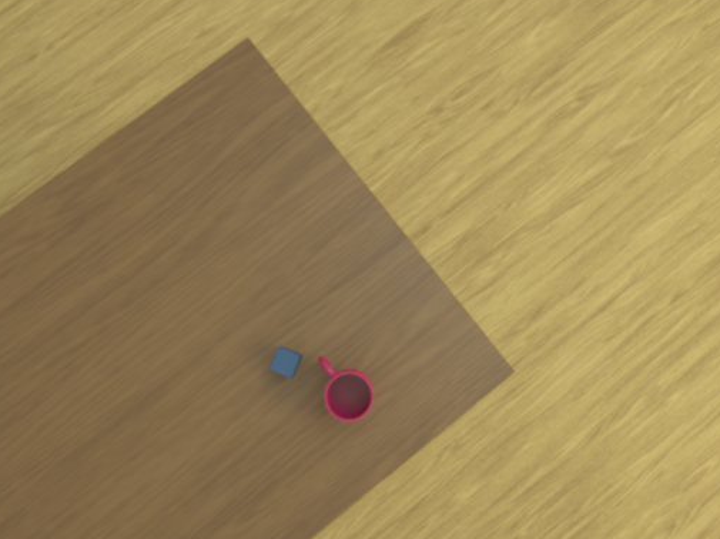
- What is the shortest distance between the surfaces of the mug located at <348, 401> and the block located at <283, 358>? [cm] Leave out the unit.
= 2.8
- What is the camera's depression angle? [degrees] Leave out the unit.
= 85
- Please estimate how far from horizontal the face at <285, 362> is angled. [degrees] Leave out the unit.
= 0
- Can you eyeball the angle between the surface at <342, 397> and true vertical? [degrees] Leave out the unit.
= 89
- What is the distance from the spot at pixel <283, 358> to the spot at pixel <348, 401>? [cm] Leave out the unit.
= 12.3
